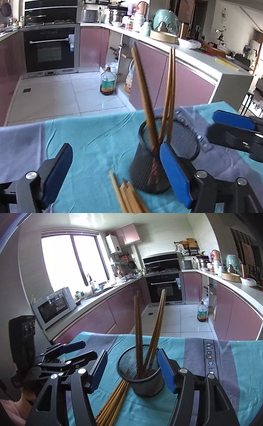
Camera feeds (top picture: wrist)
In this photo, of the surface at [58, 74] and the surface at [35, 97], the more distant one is the surface at [58, 74].
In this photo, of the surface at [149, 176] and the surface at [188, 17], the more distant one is the surface at [188, 17].
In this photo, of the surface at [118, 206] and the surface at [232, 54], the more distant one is the surface at [232, 54].
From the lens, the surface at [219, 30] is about 12 ft away.
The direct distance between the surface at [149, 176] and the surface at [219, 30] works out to 17 ft.
